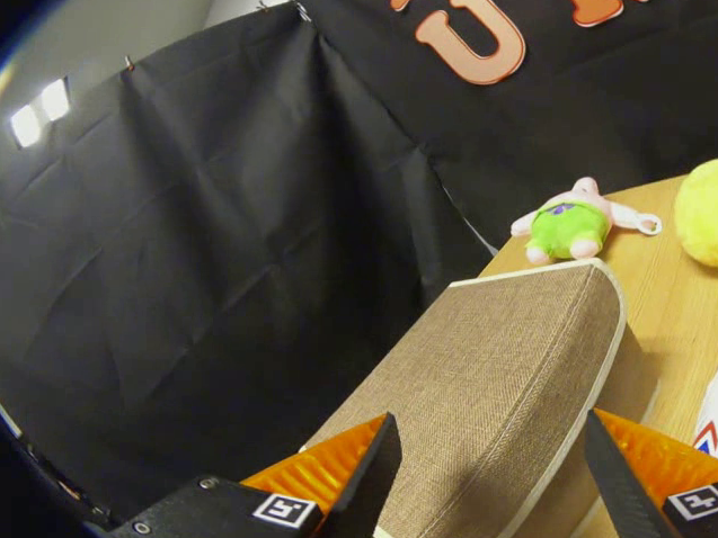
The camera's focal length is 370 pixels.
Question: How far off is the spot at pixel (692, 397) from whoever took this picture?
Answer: 20.4 centimetres

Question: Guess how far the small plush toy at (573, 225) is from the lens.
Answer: 47.9 centimetres

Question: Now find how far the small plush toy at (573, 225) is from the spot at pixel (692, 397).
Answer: 35.0 centimetres

